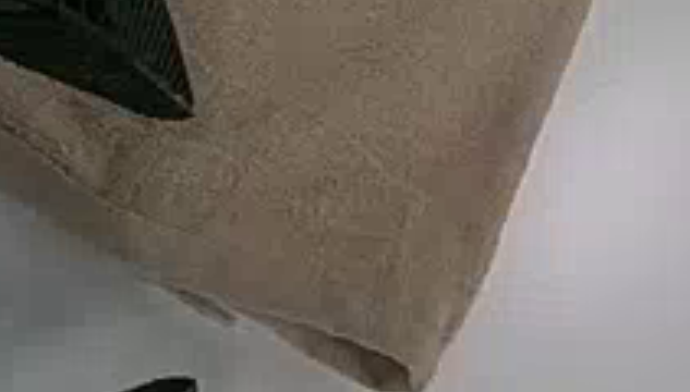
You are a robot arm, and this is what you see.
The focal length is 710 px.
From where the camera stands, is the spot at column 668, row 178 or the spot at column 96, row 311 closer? The spot at column 96, row 311.
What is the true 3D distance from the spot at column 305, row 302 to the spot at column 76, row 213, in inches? 2.9 inches.
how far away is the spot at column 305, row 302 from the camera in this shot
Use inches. 9.4 inches.
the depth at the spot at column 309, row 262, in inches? 9.7 inches.
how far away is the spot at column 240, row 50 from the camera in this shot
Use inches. 10.0 inches.
